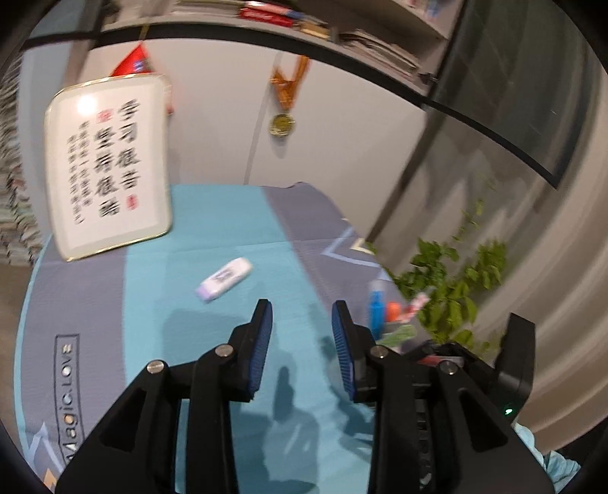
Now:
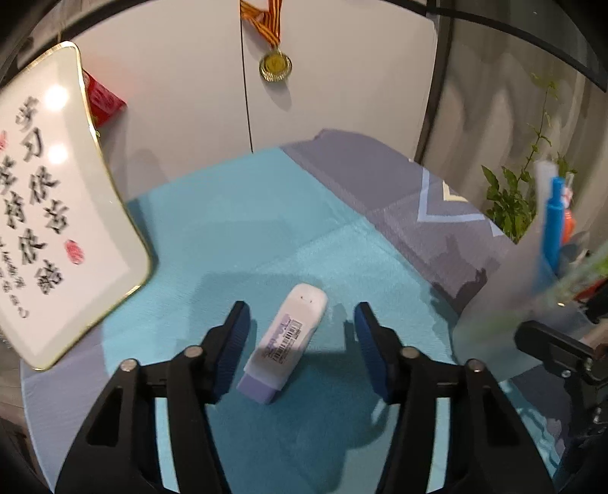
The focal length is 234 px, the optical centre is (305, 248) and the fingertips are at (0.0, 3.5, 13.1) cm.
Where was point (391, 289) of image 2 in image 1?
[287, 279]
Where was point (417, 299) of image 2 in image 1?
[300, 288]
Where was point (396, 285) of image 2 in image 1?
[291, 278]
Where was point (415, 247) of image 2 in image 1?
[311, 266]
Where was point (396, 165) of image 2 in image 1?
[329, 219]
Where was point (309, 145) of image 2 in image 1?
[280, 191]
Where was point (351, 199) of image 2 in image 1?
[287, 230]
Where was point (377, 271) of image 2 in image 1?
[282, 269]
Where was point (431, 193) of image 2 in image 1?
[345, 242]
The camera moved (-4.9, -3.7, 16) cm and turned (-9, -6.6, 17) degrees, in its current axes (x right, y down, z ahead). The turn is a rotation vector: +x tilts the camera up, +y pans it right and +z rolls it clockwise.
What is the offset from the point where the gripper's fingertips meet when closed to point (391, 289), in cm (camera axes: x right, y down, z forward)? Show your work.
Same point in image 1: (287, 279)
Lens distortion: too large to triangulate
Depth ~ 16.2 cm
Right of the camera ~ 6.3 cm
Down from the camera ~ 3.0 cm
From the fingertips = (right, down, depth) - fingertips = (6.3, 3.0, 16.2) - (0.0, 3.5, 13.1) = (6.3, -0.5, 3.1) cm
If I closed now, would that point be between the fingertips? no
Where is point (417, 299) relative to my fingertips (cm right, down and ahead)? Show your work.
Same point in image 1: (300, 288)
Lens distortion: too large to triangulate
Depth ~ 15.6 cm
Right of the camera ~ 8.3 cm
Down from the camera ~ 3.8 cm
From the fingertips = (right, down, depth) - fingertips = (8.3, 3.8, 15.6) - (0.0, 3.5, 13.1) = (8.3, 0.3, 2.5) cm
If I closed now, would that point be between the fingertips? no
